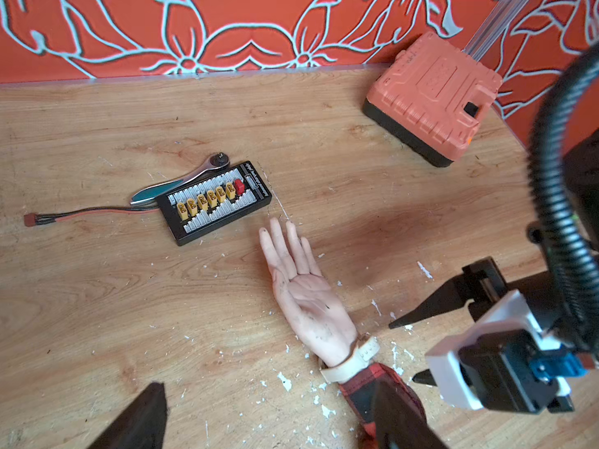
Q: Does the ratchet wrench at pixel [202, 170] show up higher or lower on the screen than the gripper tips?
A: In the 2D image, the ratchet wrench at pixel [202, 170] appears higher than the gripper tips.
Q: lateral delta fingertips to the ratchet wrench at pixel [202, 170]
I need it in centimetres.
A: 9.6 cm left, more or less.
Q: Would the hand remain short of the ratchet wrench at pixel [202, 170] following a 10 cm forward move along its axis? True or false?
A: True
